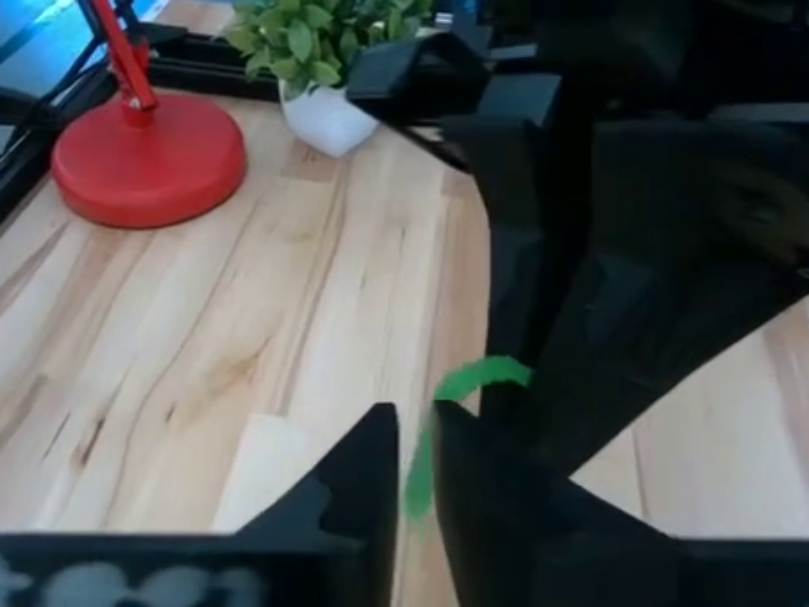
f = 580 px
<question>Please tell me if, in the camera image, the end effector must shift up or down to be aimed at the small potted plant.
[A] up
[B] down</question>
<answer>[A] up</answer>
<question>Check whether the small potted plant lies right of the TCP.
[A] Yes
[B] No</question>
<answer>[B] No</answer>
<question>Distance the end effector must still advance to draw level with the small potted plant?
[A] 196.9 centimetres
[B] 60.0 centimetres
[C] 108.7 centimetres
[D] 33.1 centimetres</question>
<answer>[D] 33.1 centimetres</answer>
